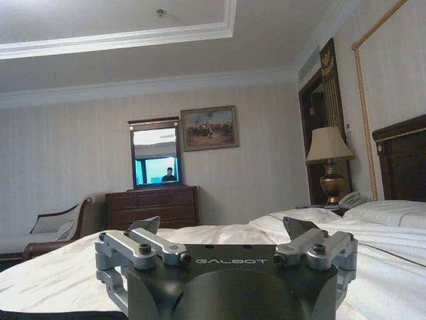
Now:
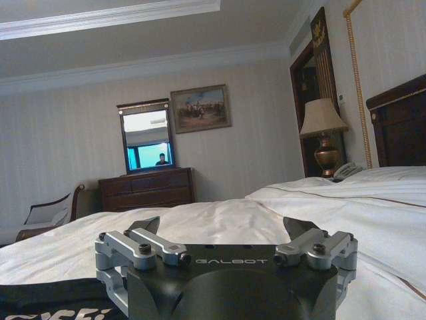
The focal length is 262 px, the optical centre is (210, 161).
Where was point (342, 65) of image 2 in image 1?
[350, 94]
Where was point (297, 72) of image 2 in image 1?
[306, 96]
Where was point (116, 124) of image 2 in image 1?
[126, 139]
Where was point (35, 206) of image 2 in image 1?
[42, 215]
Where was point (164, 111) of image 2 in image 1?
[174, 129]
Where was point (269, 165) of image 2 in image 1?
[274, 187]
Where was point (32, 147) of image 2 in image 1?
[43, 158]
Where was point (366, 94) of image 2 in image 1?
[372, 125]
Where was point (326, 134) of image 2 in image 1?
[332, 161]
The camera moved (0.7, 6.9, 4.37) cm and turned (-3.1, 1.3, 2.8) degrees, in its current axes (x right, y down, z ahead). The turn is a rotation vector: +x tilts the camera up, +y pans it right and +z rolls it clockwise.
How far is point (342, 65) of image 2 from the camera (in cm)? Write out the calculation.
In image 1: (350, 94)
Lens distortion: small
With the camera's turn undone = (350, 94) rotated by (3.1, -1.3, -2.8) degrees = (341, 73)
Parallax in y = 73 - 65 = 8 px, too small to triangulate
Depth: about 234.0 cm
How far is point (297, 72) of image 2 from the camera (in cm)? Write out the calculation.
In image 1: (306, 96)
Lens distortion: small
With the camera's turn undone = (306, 96) rotated by (3.1, -1.3, -2.8) degrees = (297, 77)
Parallax in y = 77 - 72 = 5 px, too small to triangulate
Depth: about 354.3 cm
